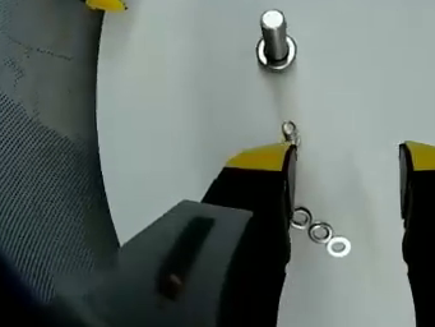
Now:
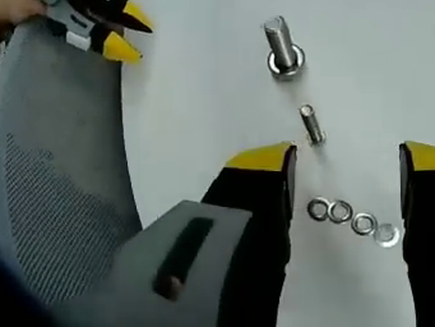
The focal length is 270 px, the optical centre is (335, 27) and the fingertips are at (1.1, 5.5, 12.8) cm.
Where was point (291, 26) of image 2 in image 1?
[288, 17]
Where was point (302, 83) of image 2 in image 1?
[290, 79]
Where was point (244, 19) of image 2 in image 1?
out of view
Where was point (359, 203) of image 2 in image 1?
[320, 211]
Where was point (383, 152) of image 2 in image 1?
[357, 160]
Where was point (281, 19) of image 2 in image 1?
[279, 14]
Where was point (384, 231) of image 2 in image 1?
[336, 242]
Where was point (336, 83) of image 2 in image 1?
[323, 80]
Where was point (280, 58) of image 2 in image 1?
[270, 50]
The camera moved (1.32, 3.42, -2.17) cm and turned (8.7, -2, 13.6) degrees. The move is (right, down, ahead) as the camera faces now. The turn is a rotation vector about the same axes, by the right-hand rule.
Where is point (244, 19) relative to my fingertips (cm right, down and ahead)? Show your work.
Same point in image 1: out of view, so can't triangulate
Estimated depth ≈ 31.3 cm
Right of the camera ≈ -11.0 cm
Down from the camera ≈ -0.9 cm
Offset = (right, down, depth) - fingertips = (-11.0, -0.9, 31.3) - (1.1, 5.5, 12.8) = (-12.1, -6.4, 18.5) cm
Between the fingers? no
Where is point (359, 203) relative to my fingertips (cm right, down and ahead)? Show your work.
Same point in image 1: (320, 211)
Lens distortion: too large to triangulate
Estimated depth ≈ 17.6 cm
Right of the camera ≈ 1.8 cm
Down from the camera ≈ 13.7 cm
Offset = (right, down, depth) - fingertips = (1.8, 13.7, 17.6) - (1.1, 5.5, 12.8) = (0.7, 8.2, 4.8) cm
Between the fingers? no
